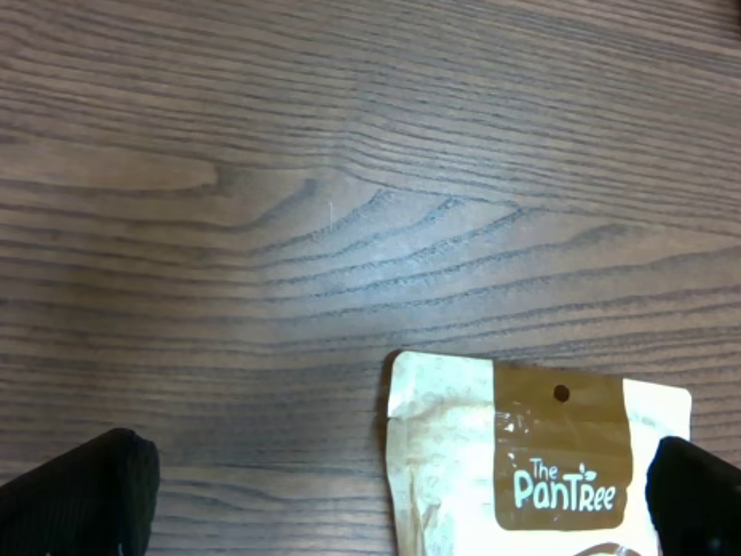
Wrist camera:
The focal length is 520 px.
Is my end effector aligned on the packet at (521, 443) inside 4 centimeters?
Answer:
Nope
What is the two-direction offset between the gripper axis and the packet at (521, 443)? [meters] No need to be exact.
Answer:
Right by 0.05 meters, then down by 0.08 meters
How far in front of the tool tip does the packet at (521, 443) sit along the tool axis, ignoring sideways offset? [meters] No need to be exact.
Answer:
0.09 meters
